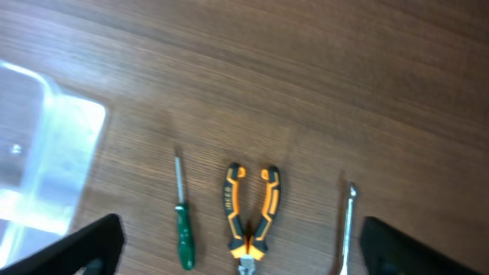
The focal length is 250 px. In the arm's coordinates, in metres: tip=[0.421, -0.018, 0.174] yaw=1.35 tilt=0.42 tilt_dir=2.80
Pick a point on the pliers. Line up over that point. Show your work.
Pliers: at (248, 248)
Going straight down, the gripper lands at: (234, 168)
Error right in the image ~ 0.017 m
Error up in the image ~ -0.091 m
Image right, in the arm's axes = (cos(yaw), sin(yaw)) = (cos(1.35), sin(1.35)) = (0.219, 0.976)
Image up, in the arm's axes = (-sin(yaw), cos(yaw)) = (-0.976, 0.219)
Move = error right * image right + error up * image up = 0.017 * (0.219, 0.976) + (-0.091) * (-0.976, 0.219) = (0.093, -0.003) m
New position = tip + move = (0.421, -0.018) + (0.093, -0.003) = (0.514, -0.021) m
Length of the move = sqrt(0.093**2 + (-0.003)**2) = 0.093 m
Lined up before the move (within 0.02 m)? 0.093 >= 0.02, so no
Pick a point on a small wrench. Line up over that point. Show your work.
Small wrench: at (350, 194)
Going straight down, the gripper lands at: (234, 168)
Error right in the image ~ 0.136 m
Error up in the image ~ -0.033 m
Image right, in the arm's axes = (cos(yaw), sin(yaw)) = (cos(1.35), sin(1.35)) = (0.219, 0.976)
Image up, in the arm's axes = (-sin(yaw), cos(yaw)) = (-0.976, 0.219)
Move = error right * image right + error up * image up = 0.136 * (0.219, 0.976) + (-0.033) * (-0.976, 0.219) = (0.062, 0.126) m
New position = tip + move = (0.421, -0.018) + (0.062, 0.126) = (0.483, 0.108) m
Length of the move = sqrt(0.062**2 + 0.126**2) = 0.140 m
Lined up before the move (within 0.02 m)? 0.140 >= 0.02, so no
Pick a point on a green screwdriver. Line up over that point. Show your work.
Green screwdriver: at (186, 237)
Going straight down, the gripper lands at: (234, 168)
Error right in the image ~ -0.052 m
Error up in the image ~ -0.078 m
Image right, in the arm's axes = (cos(yaw), sin(yaw)) = (cos(1.35), sin(1.35)) = (0.219, 0.976)
Image up, in the arm's axes = (-sin(yaw), cos(yaw)) = (-0.976, 0.219)
Move = error right * image right + error up * image up = -0.052 * (0.219, 0.976) + (-0.078) * (-0.976, 0.219) = (0.065, -0.068) m
New position = tip + move = (0.421, -0.018) + (0.065, -0.068) = (0.486, -0.086) m
Length of the move = sqrt(0.065**2 + (-0.068)**2) = 0.094 m
Lined up before the move (within 0.02 m)? 0.094 >= 0.02, so no
